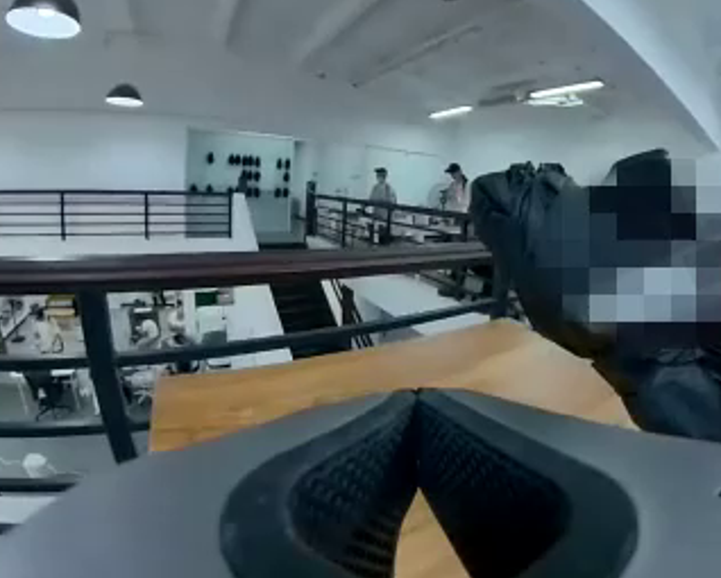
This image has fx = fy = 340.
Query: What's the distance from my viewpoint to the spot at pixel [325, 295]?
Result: 6.12 m
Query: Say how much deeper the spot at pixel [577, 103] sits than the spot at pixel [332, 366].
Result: 3.63 m
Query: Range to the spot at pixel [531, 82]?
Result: 4.94 m
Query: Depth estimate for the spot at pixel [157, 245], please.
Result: 6.10 m
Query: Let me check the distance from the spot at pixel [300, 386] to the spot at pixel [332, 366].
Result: 0.11 m
